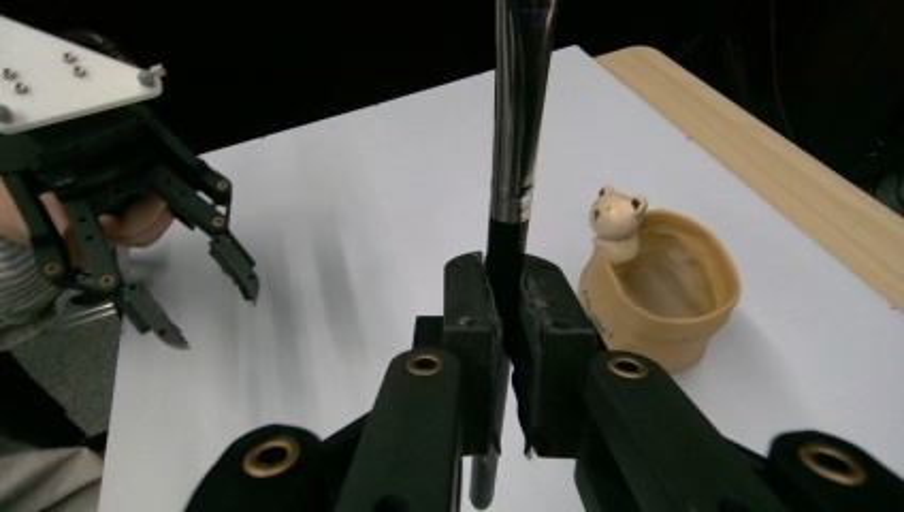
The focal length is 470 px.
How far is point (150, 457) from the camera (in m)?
0.288
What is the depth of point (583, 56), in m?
0.525
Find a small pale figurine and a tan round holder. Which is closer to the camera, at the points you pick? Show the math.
Small pale figurine: pixel (617, 212), depth ≈ 23.9 cm
Tan round holder: pixel (659, 297), depth ≈ 29.8 cm
Comparison: 23.9 < 29.8
Closer: small pale figurine
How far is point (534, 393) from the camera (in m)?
0.076
